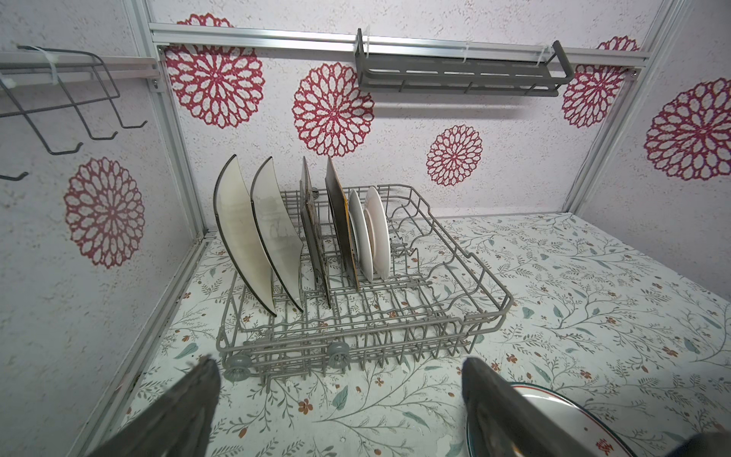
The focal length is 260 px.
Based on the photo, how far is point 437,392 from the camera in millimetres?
366

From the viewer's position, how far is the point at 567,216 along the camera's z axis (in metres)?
0.817

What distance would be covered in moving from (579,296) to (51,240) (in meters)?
0.898

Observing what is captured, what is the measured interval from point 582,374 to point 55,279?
2.497 ft

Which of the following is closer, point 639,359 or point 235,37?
point 639,359

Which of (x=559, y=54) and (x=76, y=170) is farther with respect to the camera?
(x=559, y=54)

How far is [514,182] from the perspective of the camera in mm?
825

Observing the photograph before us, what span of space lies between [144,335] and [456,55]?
0.861 m

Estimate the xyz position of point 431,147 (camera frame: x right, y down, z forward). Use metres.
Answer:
(0.253, -0.212, 0.734)

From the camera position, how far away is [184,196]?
66.3cm

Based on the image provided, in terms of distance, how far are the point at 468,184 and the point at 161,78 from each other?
0.840 metres

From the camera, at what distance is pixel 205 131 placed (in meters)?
0.626

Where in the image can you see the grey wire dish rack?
[455,313]

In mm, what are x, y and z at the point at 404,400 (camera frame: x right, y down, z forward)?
(85, 228, 356)

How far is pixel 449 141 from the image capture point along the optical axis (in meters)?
0.731

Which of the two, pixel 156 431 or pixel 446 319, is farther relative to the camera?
pixel 446 319

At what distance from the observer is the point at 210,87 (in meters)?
0.583

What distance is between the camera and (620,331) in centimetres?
45.8
